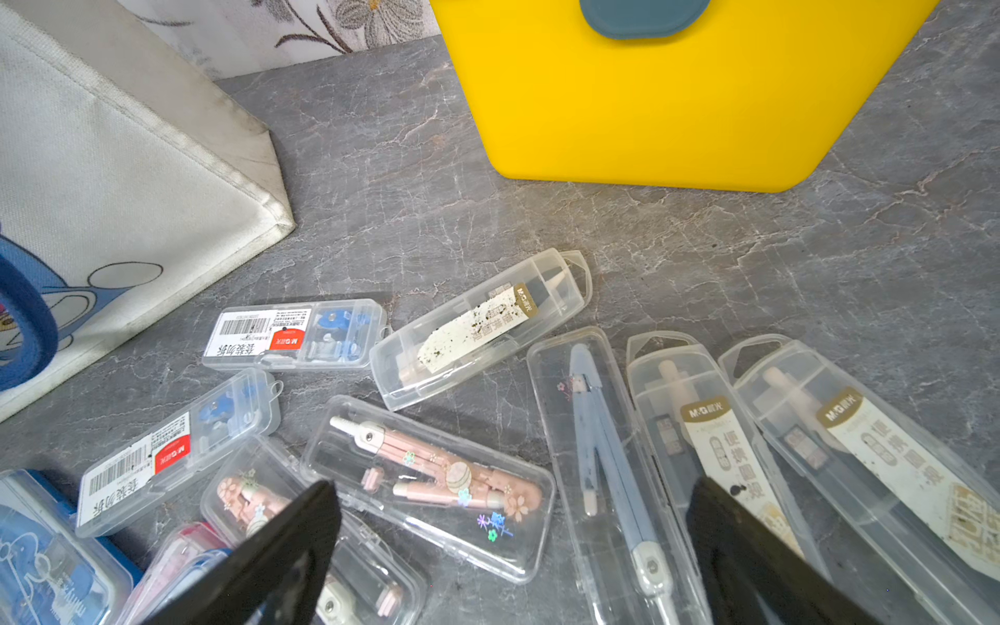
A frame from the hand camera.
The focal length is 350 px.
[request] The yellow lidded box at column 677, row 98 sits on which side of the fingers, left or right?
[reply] right
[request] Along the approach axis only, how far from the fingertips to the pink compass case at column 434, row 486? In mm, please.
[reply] 61 mm
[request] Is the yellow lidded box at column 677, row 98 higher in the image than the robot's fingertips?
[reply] yes
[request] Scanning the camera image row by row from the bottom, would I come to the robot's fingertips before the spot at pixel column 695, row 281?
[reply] yes
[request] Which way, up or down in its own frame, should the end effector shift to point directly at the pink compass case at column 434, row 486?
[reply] down
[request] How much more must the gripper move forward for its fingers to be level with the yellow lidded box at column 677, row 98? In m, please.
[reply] 0.132 m
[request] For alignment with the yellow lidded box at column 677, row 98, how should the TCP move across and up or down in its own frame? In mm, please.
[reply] 81 mm to the right; 95 mm up
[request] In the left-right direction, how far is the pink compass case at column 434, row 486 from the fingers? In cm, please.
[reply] 3.9 cm to the left
